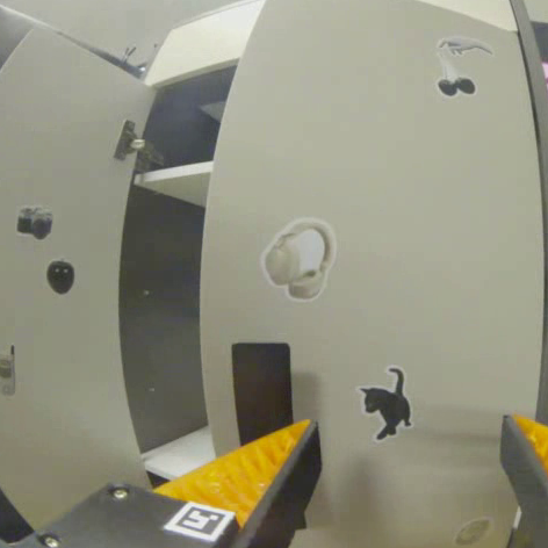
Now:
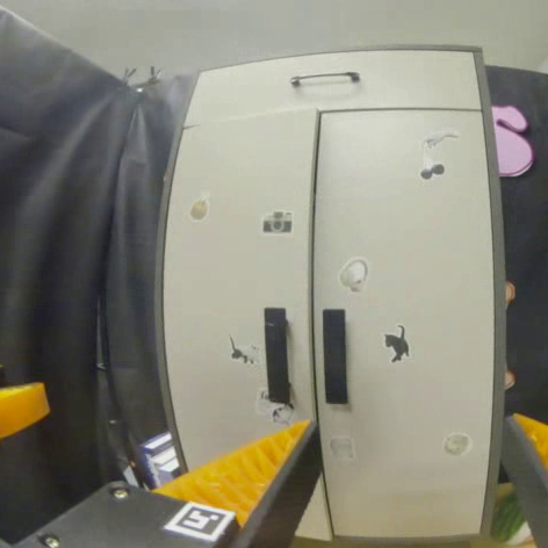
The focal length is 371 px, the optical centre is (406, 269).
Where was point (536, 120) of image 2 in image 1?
out of view
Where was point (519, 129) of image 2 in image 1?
out of view
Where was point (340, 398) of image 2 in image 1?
hidden
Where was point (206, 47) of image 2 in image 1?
hidden
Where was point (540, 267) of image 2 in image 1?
out of view
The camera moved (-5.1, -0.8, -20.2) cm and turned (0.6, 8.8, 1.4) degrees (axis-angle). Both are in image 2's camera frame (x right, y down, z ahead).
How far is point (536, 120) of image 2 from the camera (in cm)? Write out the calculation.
Match in image 1: out of view, so can't triangulate
Estimated depth ≈ 91.8 cm
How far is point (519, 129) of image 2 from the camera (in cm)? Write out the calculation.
Match in image 1: out of view, so can't triangulate
Estimated depth ≈ 90.8 cm
